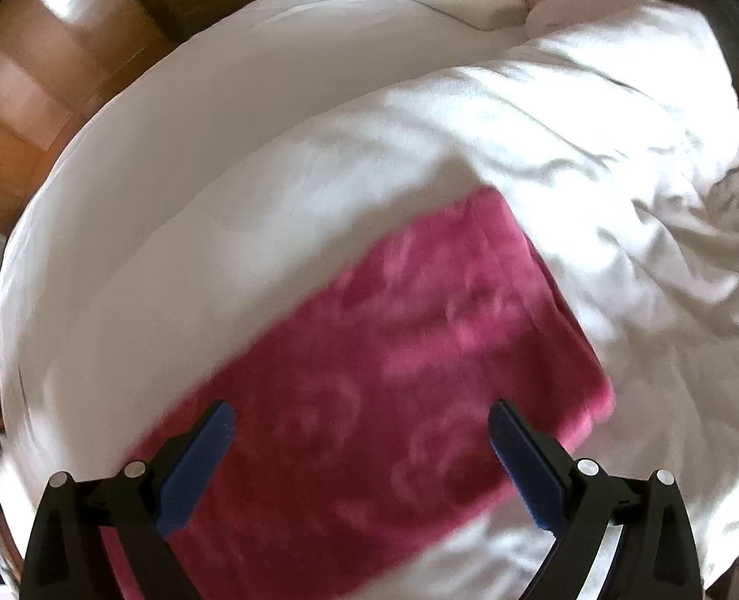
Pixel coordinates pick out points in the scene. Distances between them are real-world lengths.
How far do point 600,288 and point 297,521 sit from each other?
259 millimetres

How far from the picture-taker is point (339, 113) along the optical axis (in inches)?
8.44

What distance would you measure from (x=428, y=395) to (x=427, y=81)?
0.756 feet

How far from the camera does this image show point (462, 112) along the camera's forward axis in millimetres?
196

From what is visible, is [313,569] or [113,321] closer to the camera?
[313,569]

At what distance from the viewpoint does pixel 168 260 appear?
0.224m

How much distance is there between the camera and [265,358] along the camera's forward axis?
191mm

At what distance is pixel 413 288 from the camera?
180 millimetres

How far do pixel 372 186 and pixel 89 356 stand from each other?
31.7 cm

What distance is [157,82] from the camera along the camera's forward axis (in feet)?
1.955

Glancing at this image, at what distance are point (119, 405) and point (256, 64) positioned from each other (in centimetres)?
66.3

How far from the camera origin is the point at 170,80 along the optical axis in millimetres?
577

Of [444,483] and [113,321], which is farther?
[113,321]

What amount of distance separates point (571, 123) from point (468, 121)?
9.3 cm

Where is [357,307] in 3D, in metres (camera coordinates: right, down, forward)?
(-0.007, 0.005, 0.183)

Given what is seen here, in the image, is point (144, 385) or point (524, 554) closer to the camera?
point (524, 554)

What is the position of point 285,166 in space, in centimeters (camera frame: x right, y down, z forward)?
(-6.2, -10.0, 21.7)

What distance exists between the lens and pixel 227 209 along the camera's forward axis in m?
0.221

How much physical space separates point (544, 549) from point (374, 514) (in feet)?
0.423

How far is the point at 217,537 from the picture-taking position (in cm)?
17.8

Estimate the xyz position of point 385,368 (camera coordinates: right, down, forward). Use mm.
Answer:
(10, 39, 179)
